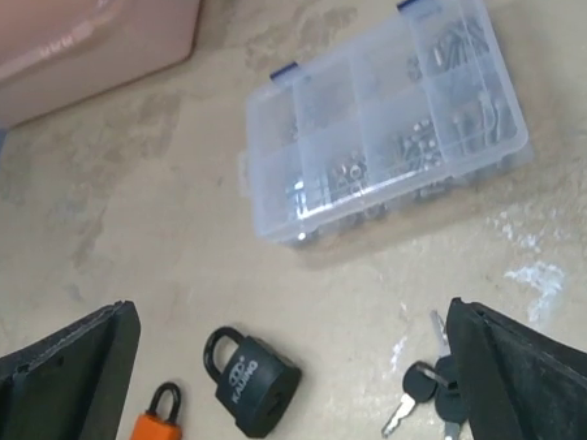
Operator: Moving rightward in the image from the key located at (418, 382), is the gripper heading away from or toward the black padlock?
Robot: Away from
Operator: Would it be wrong to deny that the black padlock is to the left of the key located at (418, 382), from the camera's perspective?
Robot: Yes
